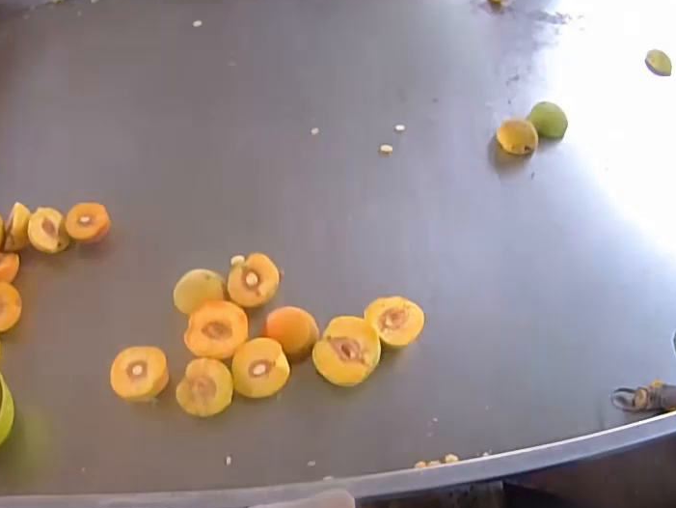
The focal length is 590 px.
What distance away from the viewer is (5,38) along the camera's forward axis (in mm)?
1021

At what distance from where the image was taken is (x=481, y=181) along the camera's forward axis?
0.80 m

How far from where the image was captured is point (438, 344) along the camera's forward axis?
638 mm

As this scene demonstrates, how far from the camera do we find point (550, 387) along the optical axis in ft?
2.02

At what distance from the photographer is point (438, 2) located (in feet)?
3.56

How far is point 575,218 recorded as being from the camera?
29.90 inches

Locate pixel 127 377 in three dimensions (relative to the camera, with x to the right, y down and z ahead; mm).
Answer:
(-217, 129, 578)

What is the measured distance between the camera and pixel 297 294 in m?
0.67

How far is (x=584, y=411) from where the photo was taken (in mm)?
598

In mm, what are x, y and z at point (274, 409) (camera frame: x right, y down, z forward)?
(-64, 162, 599)

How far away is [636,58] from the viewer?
102.9 centimetres

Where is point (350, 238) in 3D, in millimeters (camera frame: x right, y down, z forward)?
(16, -19, 729)
